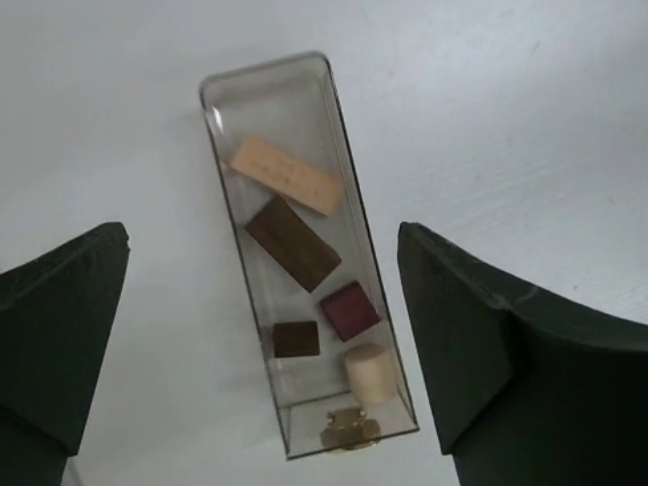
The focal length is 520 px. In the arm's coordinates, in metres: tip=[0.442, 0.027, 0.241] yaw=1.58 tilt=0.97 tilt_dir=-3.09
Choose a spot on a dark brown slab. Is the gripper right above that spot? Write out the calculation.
Dark brown slab: pixel (295, 243)
Spot straight below the gripper: (288, 225)
Gap right in the picture ≈ 0.005 m
Gap up in the picture ≈ -0.011 m
Picture right, in the arm's axes = (cos(yaw), sin(yaw)) = (cos(1.58), sin(1.58)) = (-0.009, 1.000)
Picture up, in the arm's axes = (-sin(yaw), cos(yaw)) = (-1.000, -0.009)
Move = gap right · picture right + gap up · picture up = 0.005 · (-0.009, 1.000) + (-0.011) · (-1.000, -0.009) = (0.011, 0.005) m
New position = tip + move = (0.442, 0.027) + (0.011, 0.005) = (0.453, 0.032) m
Length of the move = √(0.011² + 0.005²) = 0.012 m
Lined up (within 0.02 m)? 0.012 < 0.02, so yes
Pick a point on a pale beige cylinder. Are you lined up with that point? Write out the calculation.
Pale beige cylinder: pixel (367, 372)
Spot straight below the gripper: (288, 225)
Gap right in the picture ≈ 0.050 m
Gap up in the picture ≈ -0.095 m
Picture right, in the arm's axes = (cos(yaw), sin(yaw)) = (cos(1.58), sin(1.58)) = (-0.009, 1.000)
Picture up, in the arm's axes = (-sin(yaw), cos(yaw)) = (-1.000, -0.009)
Move = gap right · picture right + gap up · picture up = 0.050 · (-0.009, 1.000) + (-0.095) · (-1.000, -0.009) = (0.095, 0.051) m
New position = tip + move = (0.442, 0.027) + (0.095, 0.051) = (0.537, 0.078) m
Length of the move = √(0.095² + 0.051²) = 0.108 m
Lined up (within 0.02 m)? 0.108 ≥ 0.02, so no
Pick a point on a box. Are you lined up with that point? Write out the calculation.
Box: pixel (225, 102)
Spot straight below the gripper: (288, 225)
Gap right in the picture ≈ -0.044 m
Gap up in the picture ≈ 0.086 m
Picture right, in the arm's axes = (cos(yaw), sin(yaw)) = (cos(1.58), sin(1.58)) = (-0.009, 1.000)
Picture up, in the arm's axes = (-sin(yaw), cos(yaw)) = (-1.000, -0.009)
Move = gap right · picture right + gap up · picture up = -0.044 · (-0.009, 1.000) + 0.086 · (-1.000, -0.009) = (-0.086, -0.045) m
New position = tip + move = (0.442, 0.027) + (-0.086, -0.045) = (0.356, -0.018) m
Length of the move = √((-0.086)² + (-0.045)²) = 0.097 m
Lined up (within 0.02 m)? 0.097 ≥ 0.02, so no
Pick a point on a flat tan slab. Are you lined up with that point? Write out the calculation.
Flat tan slab: pixel (283, 173)
Spot straight below the gripper: (288, 225)
Gap right in the picture ≈ -0.004 m
Gap up in the picture ≈ 0.036 m
Picture right, in the arm's axes = (cos(yaw), sin(yaw)) = (cos(1.58), sin(1.58)) = (-0.009, 1.000)
Picture up, in the arm's axes = (-sin(yaw), cos(yaw)) = (-1.000, -0.009)
Move = gap right · picture right + gap up · picture up = -0.004 · (-0.009, 1.000) + 0.036 · (-1.000, -0.009) = (-0.036, -0.004) m
New position = tip + move = (0.442, 0.027) + (-0.036, -0.004) = (0.406, 0.023) m
Length of the move = √((-0.036)² + (-0.004)²) = 0.036 m
Lined up (within 0.02 m)? 0.036 ≥ 0.02, so no
